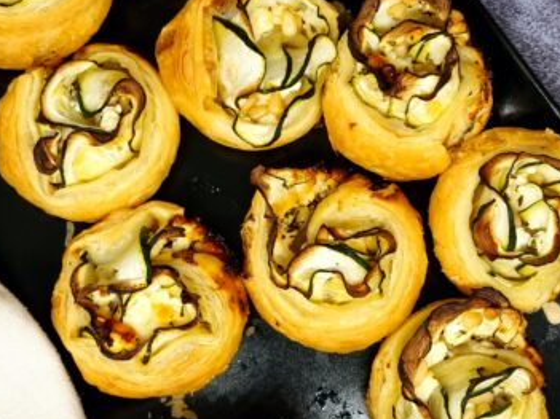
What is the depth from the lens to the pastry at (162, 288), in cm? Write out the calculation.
Edge pixels: (51, 301), (248, 302)
Physical span parallel to the image plane ≈ 7.1 cm
Span in the image = √((248 − 51)² + (302 − 301)²) = 197 px
Focal length ≈ 720 px
Depth = focal length × physical span / span in the image = 720 × 7.1 / 197 = 25.9 cm
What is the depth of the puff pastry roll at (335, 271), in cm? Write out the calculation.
Edge pixels: (244, 260), (428, 261)
Physical span parallel to the image plane ≈ 6.7 cm
Span in the image = √((428 − 244)² + (261 − 260)²) = 184 px
Depth = focal length × physical span / span in the image = 720 × 6.7 / 184 = 26.2 cm
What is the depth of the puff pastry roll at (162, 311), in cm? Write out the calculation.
Edge pixels: (51, 301), (248, 302)
Physical span parallel to the image plane ≈ 7.1 cm
Span in the image = √((248 − 51)² + (302 − 301)²) = 197 px
Depth = focal length × physical span / span in the image = 720 × 7.1 / 197 = 25.9 cm
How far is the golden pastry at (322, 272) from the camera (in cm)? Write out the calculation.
Edge pixels: (333, 170), (333, 353)
Physical span parallel to the image plane ≈ 6.7 cm
Span in the image = 353 − 170 = 183 px
Depth = focal length × physical span / span in the image = 720 × 6.7 / 183 = 26.4 cm
